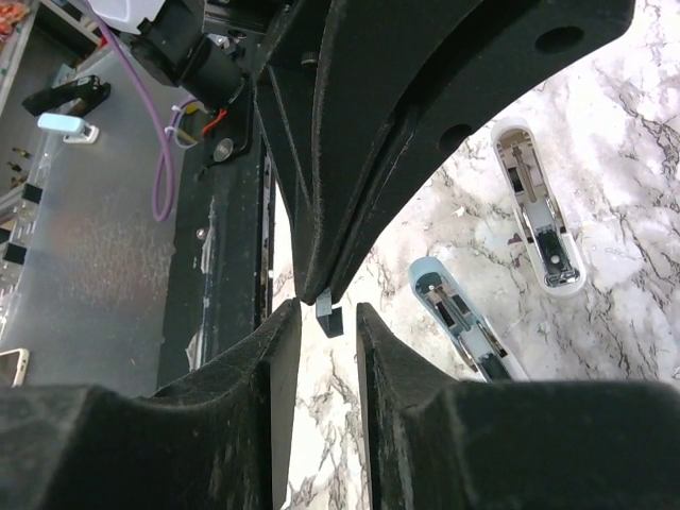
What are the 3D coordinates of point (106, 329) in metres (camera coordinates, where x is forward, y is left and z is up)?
(0.492, 0.282, -0.086)

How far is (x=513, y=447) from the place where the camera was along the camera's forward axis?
0.098ft

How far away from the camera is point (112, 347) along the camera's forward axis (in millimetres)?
474

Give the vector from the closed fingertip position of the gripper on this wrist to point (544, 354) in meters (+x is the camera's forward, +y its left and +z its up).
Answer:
(0.101, -0.127, -0.039)

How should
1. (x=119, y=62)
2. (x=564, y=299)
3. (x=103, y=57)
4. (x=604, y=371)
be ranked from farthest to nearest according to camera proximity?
1. (x=103, y=57)
2. (x=119, y=62)
3. (x=564, y=299)
4. (x=604, y=371)

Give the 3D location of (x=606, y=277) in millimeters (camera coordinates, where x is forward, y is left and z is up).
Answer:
(246, -157, -12)

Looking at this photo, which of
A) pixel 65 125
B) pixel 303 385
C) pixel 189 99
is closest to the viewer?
pixel 303 385

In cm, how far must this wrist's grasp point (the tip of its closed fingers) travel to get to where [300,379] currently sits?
20.2

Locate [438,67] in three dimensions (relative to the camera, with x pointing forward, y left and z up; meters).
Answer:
(0.087, -0.020, 0.040)

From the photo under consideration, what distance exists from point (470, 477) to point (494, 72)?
7.7 centimetres

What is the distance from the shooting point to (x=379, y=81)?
8.1 cm

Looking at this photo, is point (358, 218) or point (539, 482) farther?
point (358, 218)

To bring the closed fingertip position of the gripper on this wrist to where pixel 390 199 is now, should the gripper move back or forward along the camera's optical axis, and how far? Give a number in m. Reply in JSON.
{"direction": "back", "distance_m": 0.033}

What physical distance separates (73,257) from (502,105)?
0.66 m

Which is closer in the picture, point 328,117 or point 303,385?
point 328,117

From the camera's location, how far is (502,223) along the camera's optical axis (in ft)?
0.95

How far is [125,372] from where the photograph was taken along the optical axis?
1.466ft

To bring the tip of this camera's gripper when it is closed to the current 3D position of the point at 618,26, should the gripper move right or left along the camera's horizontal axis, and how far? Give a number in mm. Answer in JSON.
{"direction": "right", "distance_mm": 53}

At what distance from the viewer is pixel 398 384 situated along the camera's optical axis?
0.08 meters

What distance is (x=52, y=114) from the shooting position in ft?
2.28

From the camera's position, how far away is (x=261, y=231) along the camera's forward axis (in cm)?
41.3

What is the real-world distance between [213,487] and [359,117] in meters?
0.07

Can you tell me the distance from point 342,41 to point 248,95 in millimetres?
459

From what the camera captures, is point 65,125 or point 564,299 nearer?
point 564,299

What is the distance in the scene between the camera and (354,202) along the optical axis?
114mm

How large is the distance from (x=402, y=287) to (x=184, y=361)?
0.23 meters

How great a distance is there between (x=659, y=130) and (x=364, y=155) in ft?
0.83
